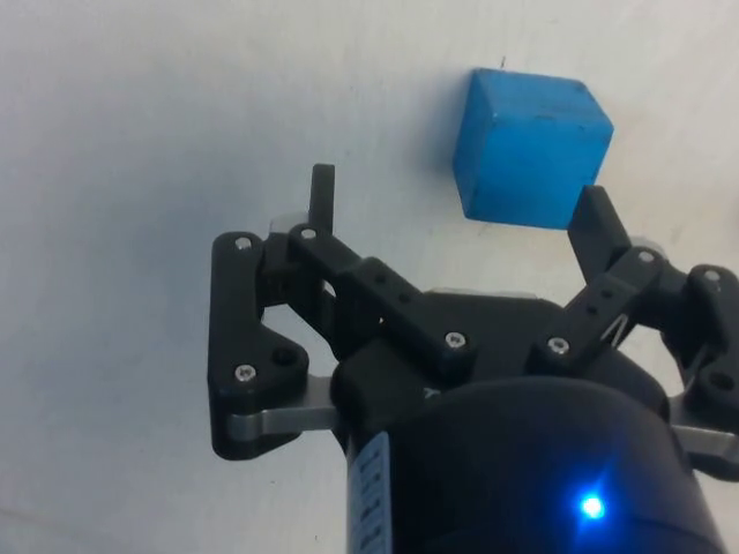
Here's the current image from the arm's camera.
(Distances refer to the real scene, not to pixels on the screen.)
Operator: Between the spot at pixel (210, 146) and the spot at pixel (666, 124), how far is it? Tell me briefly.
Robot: About 21.3 cm, straight-line.
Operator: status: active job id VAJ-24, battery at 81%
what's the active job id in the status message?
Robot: it's VAJ-24
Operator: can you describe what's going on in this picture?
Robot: a black robotic gripper with its two fingers spread open is reaching in over a pale, whitish surface. a solid blue cube sits just beyond the fingers, and a bright blue light is glowing on the gripper's body.
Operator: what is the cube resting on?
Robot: the cube is resting on a pale, whitish surface.
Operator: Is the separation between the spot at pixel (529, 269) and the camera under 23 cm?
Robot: no
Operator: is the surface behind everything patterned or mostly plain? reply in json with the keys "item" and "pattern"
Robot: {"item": "surface", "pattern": "mostly plain"}
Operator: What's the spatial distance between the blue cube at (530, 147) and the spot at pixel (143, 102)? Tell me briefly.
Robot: About 17.2 cm.
